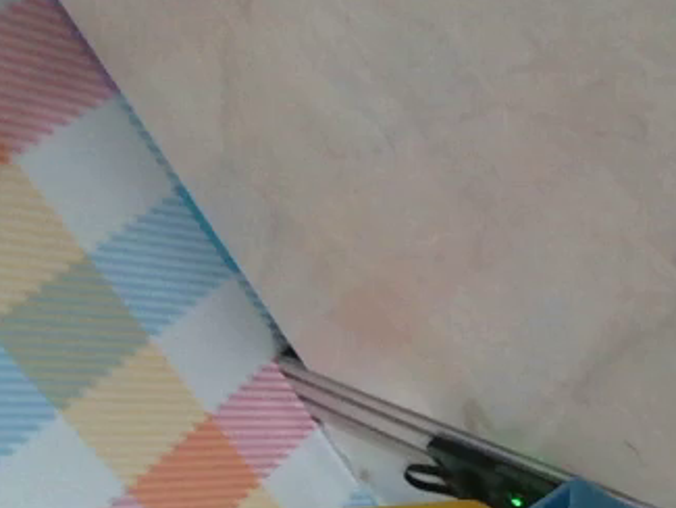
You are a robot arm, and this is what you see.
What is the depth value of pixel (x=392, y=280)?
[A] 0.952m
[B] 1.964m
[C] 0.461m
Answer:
C
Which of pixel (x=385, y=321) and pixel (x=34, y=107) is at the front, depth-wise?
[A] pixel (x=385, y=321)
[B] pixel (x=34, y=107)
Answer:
A
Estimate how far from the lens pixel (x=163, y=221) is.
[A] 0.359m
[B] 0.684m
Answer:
B
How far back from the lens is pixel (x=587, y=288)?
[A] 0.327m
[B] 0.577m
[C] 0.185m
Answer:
A
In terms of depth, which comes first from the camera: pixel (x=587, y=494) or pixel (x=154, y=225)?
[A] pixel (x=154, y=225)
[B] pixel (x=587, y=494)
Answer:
B
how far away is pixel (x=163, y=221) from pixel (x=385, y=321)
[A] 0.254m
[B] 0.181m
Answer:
A
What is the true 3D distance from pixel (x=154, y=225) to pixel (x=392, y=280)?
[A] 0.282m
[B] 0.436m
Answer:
A
